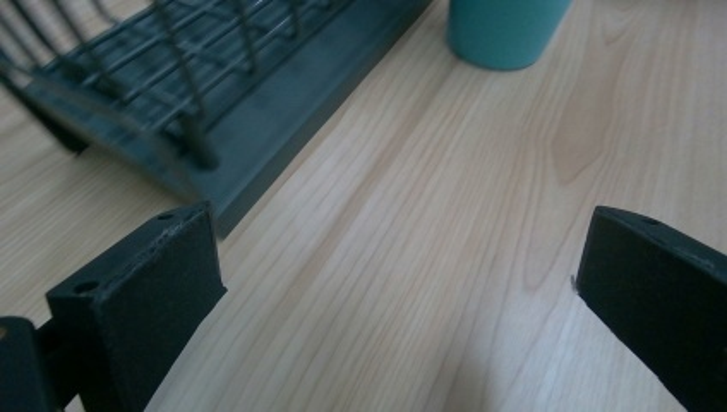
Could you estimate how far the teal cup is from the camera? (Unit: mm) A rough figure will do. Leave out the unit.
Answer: 198
